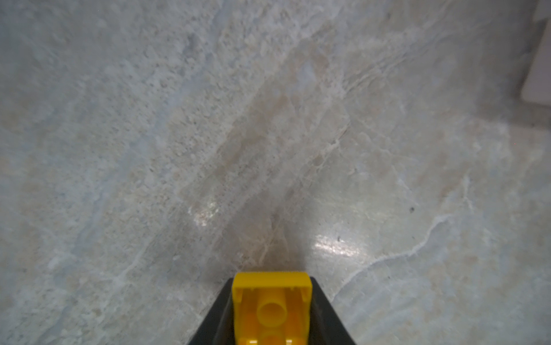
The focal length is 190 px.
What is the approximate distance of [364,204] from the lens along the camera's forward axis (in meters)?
0.094

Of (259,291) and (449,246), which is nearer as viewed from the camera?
(259,291)

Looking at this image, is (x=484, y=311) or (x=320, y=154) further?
(x=484, y=311)

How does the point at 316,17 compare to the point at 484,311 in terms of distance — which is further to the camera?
the point at 484,311

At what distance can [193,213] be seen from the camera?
0.306ft

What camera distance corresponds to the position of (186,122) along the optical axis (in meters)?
0.083

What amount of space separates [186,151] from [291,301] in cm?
7.3

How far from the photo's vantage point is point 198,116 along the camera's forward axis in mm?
83

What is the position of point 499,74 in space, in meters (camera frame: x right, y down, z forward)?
(0.096, -0.040, 0.082)

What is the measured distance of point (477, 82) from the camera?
82 millimetres

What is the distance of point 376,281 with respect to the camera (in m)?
0.105

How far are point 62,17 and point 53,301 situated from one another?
5.03 inches

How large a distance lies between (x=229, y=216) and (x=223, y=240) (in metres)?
0.013

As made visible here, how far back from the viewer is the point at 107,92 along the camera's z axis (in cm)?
8.0

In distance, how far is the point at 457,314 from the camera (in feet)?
0.367

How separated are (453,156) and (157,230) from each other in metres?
0.144

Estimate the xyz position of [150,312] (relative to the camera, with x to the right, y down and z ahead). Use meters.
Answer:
(-0.067, 0.070, 0.106)
